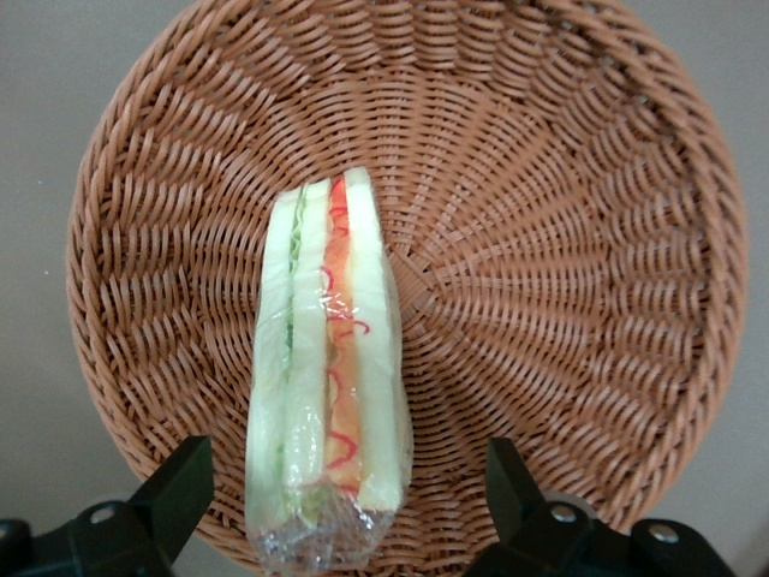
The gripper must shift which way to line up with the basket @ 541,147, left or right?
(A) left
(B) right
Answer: B
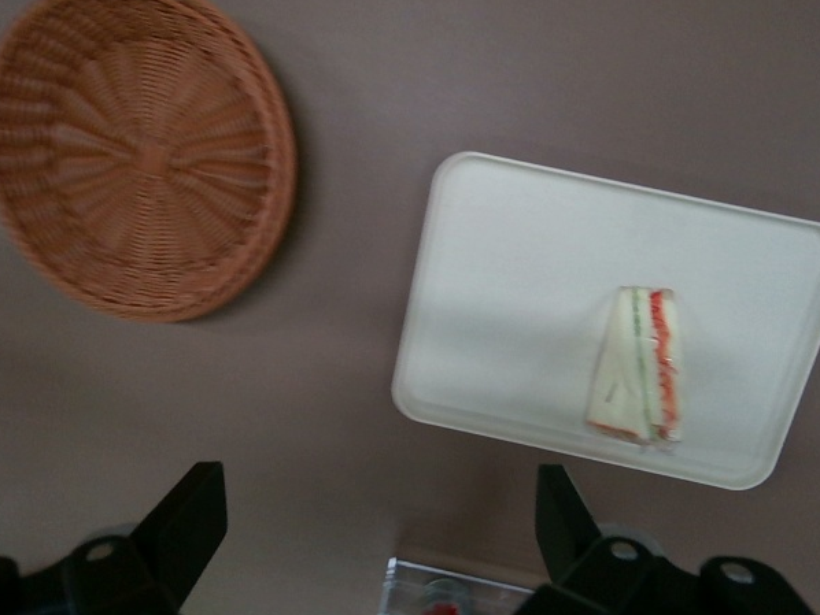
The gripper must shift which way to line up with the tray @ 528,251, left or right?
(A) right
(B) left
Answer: A
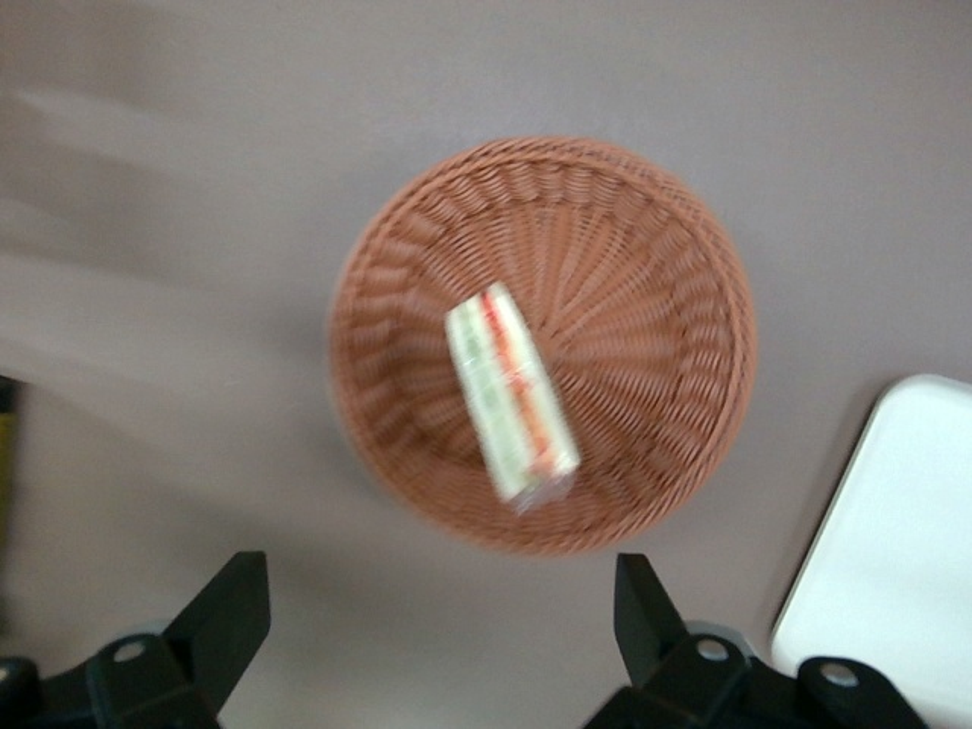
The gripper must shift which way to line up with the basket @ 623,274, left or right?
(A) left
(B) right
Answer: B
